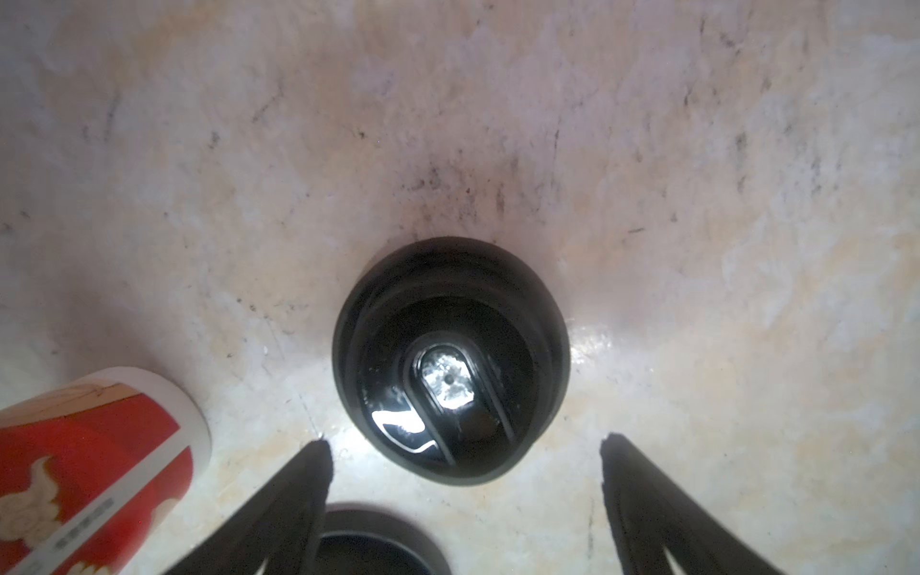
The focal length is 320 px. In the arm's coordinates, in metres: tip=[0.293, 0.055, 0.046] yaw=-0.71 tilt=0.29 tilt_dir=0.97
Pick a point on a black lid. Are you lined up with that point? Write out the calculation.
Black lid: pixel (450, 358)
Going straight down, the gripper lands at: (467, 424)
Error right in the picture: about -0.006 m
Error up in the picture: about 0.024 m
Picture right, in the arm's axes = (cos(yaw), sin(yaw)) = (cos(-0.71), sin(-0.71)) = (0.758, -0.652)
Picture up, in the arm's axes = (-sin(yaw), cos(yaw)) = (0.652, 0.758)
Move = error right * picture right + error up * picture up = -0.006 * (0.758, -0.652) + 0.024 * (0.652, 0.758) = (0.011, 0.022) m
New position = tip + move = (0.293, 0.055) + (0.011, 0.022) = (0.304, 0.077) m
Distance to move = sqrt(0.011^2 + 0.022^2) = 0.025 m
Lined up (within 0.02 m)? 0.025 >= 0.02, so no
